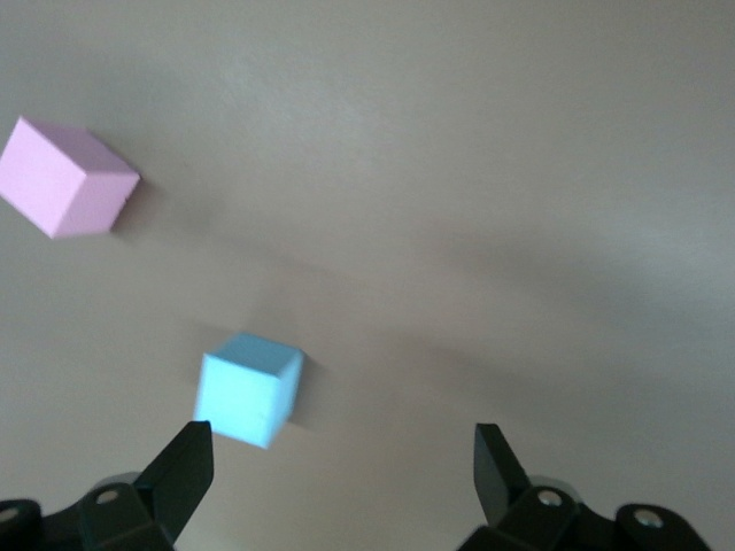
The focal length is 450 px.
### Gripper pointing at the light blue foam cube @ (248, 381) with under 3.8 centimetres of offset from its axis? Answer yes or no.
no

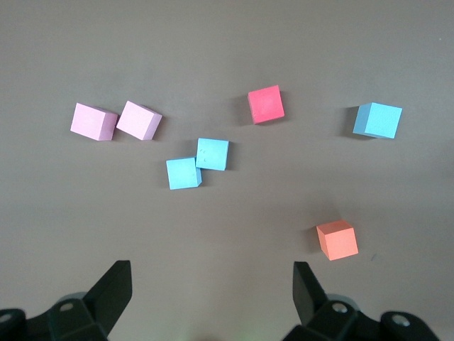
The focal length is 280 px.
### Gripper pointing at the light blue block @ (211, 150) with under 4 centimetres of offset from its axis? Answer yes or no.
no

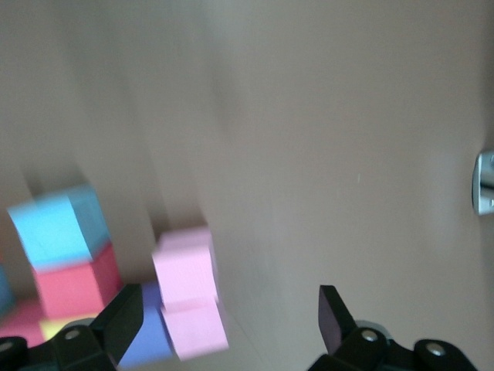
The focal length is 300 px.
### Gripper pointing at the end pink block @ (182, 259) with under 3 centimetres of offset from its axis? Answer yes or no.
no

